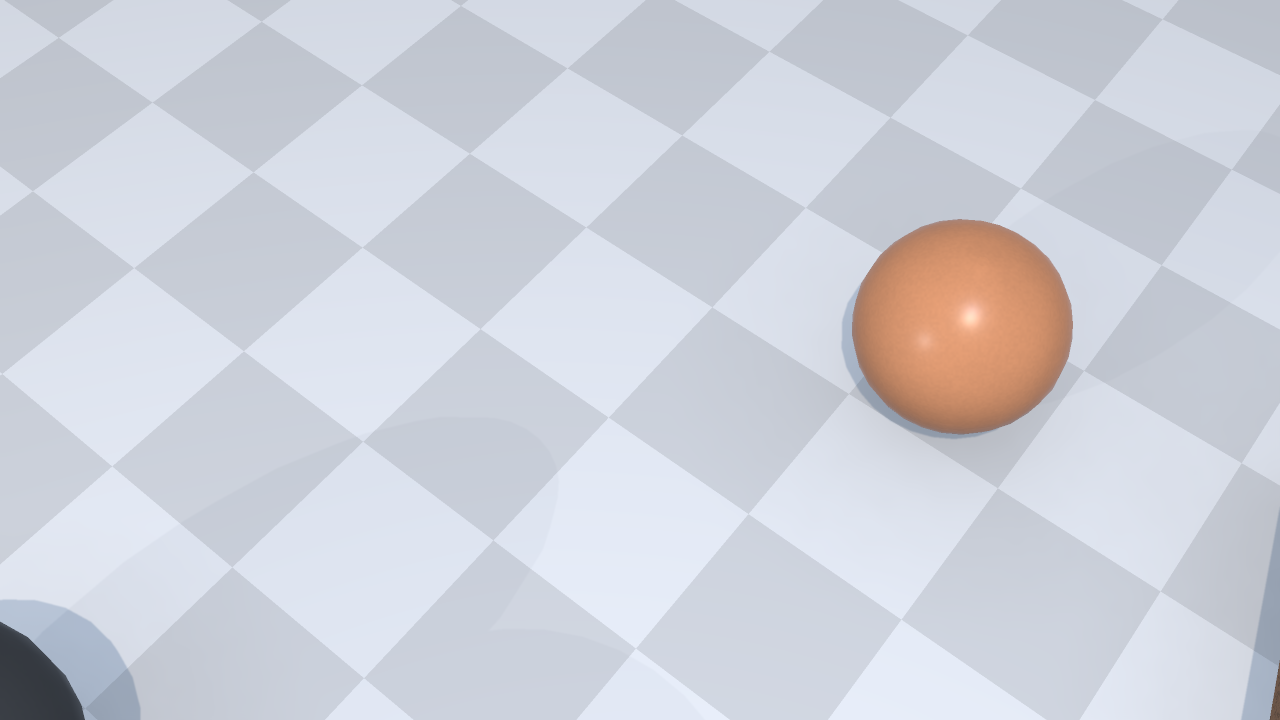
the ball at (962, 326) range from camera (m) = 0.252
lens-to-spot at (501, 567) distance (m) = 0.268
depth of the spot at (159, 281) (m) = 0.306
